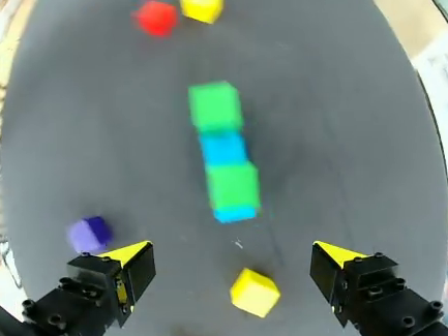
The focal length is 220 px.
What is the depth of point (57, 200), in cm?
18.7
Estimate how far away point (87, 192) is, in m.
0.19
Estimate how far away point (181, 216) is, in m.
0.20
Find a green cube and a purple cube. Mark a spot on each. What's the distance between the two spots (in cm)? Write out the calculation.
Green cube: pixel (232, 183), depth ~ 14.5 cm
Purple cube: pixel (90, 235), depth ~ 15.9 cm
Difference across the image ~ 14.1 cm
Depth difference = 15.9 - 14.5 = 1.4 cm
Total distance = sqrt(difference across the image**2 + depth difference**2) = sqrt(14.1**2 + 1.4**2) = 14.2 cm
